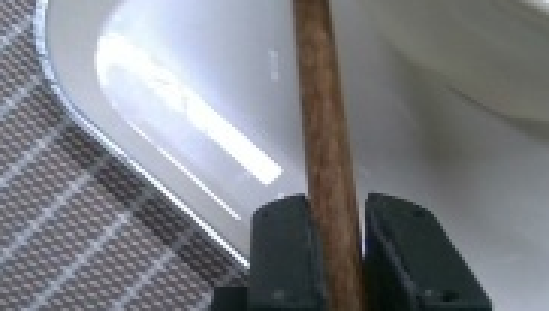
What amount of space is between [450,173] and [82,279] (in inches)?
3.27

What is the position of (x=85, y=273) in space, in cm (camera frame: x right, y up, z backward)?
(-4.0, -2.5, -13.8)

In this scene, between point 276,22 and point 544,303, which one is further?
point 276,22

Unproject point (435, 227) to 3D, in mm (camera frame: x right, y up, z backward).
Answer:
(23, -10, -91)

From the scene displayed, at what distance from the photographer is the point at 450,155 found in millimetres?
147

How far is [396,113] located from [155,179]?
56 mm

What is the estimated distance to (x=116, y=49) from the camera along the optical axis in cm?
15.3

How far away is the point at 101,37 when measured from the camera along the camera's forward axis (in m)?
0.153

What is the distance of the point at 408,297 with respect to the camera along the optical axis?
0.075m

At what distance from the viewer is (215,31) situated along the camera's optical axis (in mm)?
156

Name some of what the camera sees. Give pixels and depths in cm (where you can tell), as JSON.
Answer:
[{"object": "thin brown wooden stick", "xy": [315, 80]}, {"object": "white square tray", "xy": [170, 46], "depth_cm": 15.4}]

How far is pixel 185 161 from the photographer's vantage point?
145 millimetres

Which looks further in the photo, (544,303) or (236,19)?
(236,19)

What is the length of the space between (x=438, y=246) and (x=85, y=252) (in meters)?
0.082

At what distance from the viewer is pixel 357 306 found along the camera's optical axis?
0.088 metres

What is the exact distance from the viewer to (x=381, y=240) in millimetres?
89

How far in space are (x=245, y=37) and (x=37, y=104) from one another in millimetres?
50
